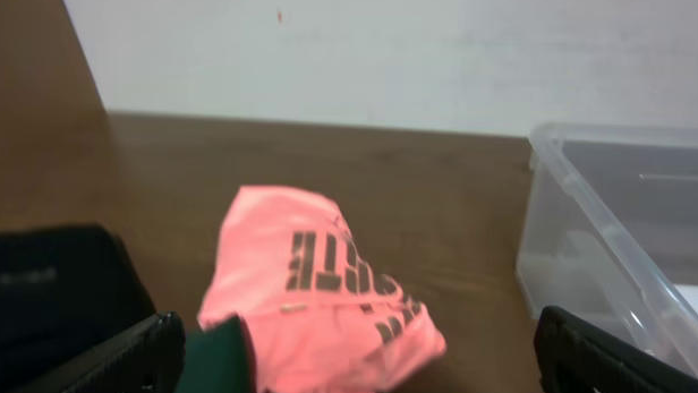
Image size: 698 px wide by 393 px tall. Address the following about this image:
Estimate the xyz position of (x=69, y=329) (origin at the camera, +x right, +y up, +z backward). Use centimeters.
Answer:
(-17.3, -8.2, -22.6)

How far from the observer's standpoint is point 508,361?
0.265 meters

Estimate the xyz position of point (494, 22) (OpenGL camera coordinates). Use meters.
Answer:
(0.198, 0.238, -0.496)

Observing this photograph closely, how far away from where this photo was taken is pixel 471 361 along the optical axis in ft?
0.869

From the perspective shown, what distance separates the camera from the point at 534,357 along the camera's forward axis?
0.267 meters

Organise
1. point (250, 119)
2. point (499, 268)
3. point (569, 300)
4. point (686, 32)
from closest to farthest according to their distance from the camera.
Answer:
point (569, 300) → point (499, 268) → point (686, 32) → point (250, 119)

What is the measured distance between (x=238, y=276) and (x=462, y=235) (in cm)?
23.0

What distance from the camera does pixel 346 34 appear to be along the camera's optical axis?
0.539 meters

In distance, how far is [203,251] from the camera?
14.26 inches

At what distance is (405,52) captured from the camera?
53.8cm

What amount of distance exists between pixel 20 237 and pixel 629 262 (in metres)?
0.425

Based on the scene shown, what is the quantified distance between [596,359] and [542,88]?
553 millimetres

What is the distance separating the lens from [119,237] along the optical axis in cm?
38.0

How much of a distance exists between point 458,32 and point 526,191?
0.789ft

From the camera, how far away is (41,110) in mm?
576

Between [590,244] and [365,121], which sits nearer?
[590,244]

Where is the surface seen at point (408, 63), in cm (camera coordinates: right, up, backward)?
(8.8, 19.7, -54.6)

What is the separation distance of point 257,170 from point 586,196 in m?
0.391

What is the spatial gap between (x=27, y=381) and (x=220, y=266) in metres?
0.126

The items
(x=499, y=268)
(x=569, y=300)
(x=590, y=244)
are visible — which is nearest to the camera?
(x=590, y=244)

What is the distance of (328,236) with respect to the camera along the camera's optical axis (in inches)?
12.22

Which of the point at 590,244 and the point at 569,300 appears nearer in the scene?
the point at 590,244

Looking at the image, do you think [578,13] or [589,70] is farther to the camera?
[589,70]
